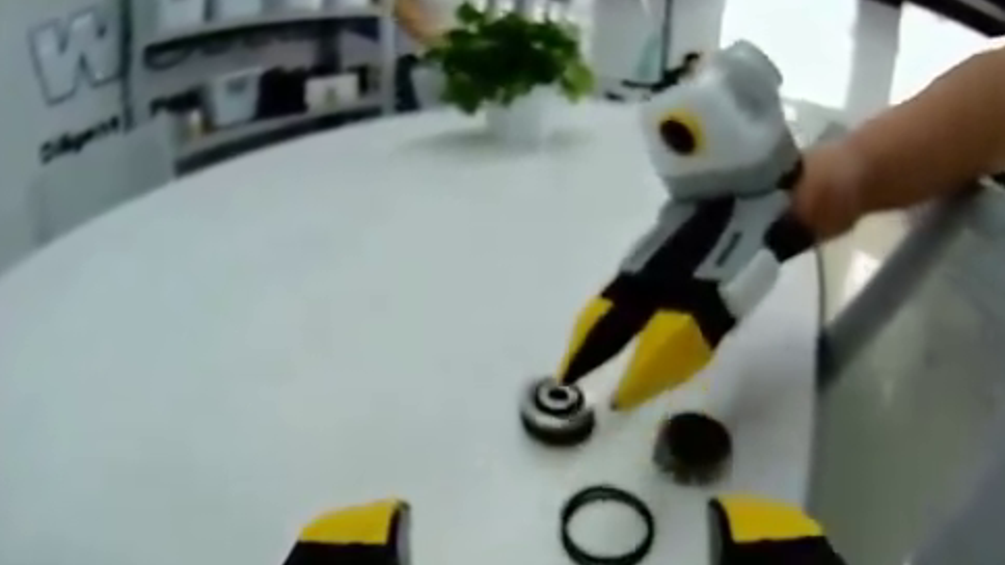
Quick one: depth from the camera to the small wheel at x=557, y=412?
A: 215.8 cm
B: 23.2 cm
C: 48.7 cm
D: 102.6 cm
B
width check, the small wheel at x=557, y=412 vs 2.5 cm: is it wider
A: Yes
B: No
A
